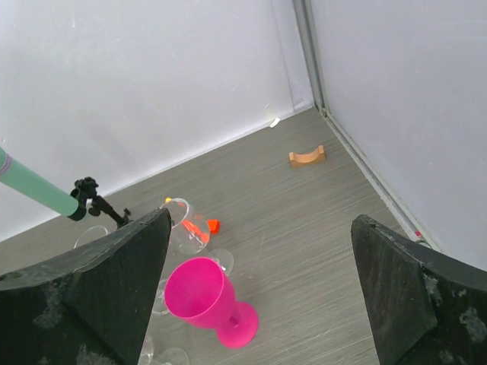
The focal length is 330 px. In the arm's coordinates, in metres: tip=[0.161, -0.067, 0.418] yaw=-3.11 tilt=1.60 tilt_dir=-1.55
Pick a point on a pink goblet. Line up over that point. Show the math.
Pink goblet: at (188, 292)
Where the gripper would land: below the picture
Error right in the picture: about -0.200 m
Error up in the picture: about 0.106 m
Picture right, in the arm's axes = (cos(yaw), sin(yaw)) = (cos(-3.11), sin(-3.11)) = (-1.000, -0.032)
Picture up, in the arm's axes = (-sin(yaw), cos(yaw)) = (0.032, -1.000)
Move = error right * picture right + error up * picture up = -0.200 * (-1.000, -0.032) + 0.106 * (0.032, -1.000) = (0.203, -0.100) m
New position = tip + move = (0.161, -0.067) + (0.203, -0.100) = (0.364, -0.167) m
Length of the move = sqrt(0.203^2 + (-0.100)^2) = 0.226 m
Lined up before the move (within 0.02 m)? 0.226 >= 0.02, so no
